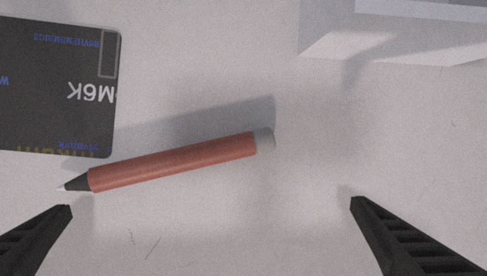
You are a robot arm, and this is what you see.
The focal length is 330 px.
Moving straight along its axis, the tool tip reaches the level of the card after 3.3 centimetres.
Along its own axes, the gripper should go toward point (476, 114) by 12.4 centimetres to the right and 1.9 centimetres up.
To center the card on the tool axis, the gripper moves 6.4 centimetres to the left and 3.6 centimetres up.
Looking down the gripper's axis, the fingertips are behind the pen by 1.7 centimetres.
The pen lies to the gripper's left.
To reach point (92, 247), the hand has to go left.
